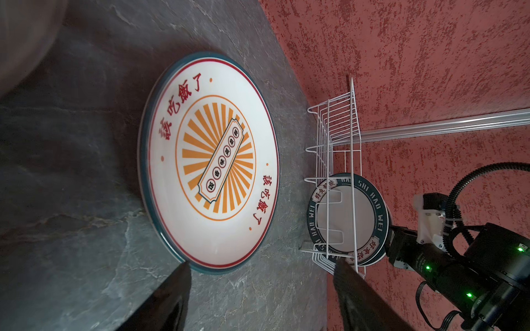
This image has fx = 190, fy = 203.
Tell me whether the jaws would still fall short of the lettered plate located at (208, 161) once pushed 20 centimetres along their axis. No.
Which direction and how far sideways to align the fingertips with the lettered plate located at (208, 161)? Left: 5.2 centimetres.
